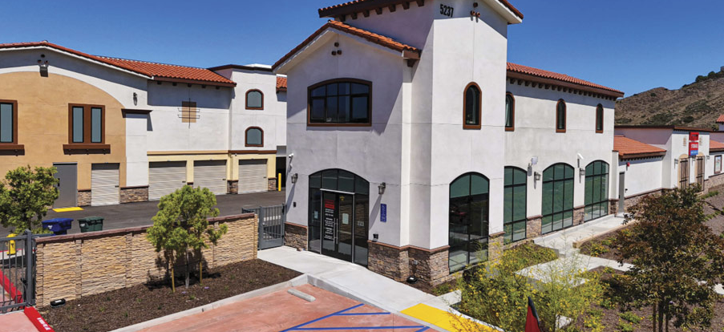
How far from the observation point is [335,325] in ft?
43.9

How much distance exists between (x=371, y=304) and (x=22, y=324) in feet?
30.0

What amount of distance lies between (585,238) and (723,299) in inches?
319

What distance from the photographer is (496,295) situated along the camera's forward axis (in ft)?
30.3

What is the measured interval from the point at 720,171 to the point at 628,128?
1506 centimetres

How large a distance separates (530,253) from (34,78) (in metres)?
27.6

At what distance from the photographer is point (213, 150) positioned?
37.1 m

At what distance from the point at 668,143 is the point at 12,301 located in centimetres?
3731

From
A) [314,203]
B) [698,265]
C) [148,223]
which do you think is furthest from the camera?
[148,223]

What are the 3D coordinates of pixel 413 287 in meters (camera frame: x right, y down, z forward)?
(1.62, 3.90, 16.63)

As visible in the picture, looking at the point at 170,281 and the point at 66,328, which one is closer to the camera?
the point at 66,328

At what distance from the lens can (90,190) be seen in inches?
1199

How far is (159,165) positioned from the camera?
34.2 m

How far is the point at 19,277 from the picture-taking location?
1507 cm

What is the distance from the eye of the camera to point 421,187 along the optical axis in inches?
676

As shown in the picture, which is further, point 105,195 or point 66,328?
point 105,195

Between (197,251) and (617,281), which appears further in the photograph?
(197,251)

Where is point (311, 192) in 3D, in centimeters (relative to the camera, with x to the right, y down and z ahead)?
(-201, 106, 2026)

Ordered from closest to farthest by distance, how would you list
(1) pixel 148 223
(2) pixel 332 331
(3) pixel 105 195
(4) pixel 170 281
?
1. (2) pixel 332 331
2. (4) pixel 170 281
3. (1) pixel 148 223
4. (3) pixel 105 195

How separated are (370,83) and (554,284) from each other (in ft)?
34.4

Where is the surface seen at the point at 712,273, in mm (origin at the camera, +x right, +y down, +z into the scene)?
(6780, 2101, 10404)

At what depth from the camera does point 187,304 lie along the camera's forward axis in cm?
1421

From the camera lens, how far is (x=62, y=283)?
45.3ft
